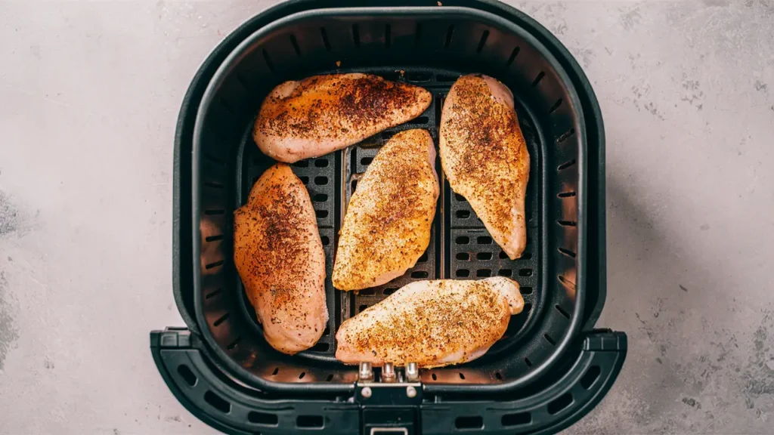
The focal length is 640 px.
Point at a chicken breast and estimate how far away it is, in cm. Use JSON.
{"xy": [282, 259], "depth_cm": 43.7}
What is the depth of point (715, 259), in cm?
45.6
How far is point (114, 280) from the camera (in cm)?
46.8
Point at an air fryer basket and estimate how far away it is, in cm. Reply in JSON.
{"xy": [337, 174], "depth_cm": 44.9}
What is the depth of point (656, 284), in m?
0.454
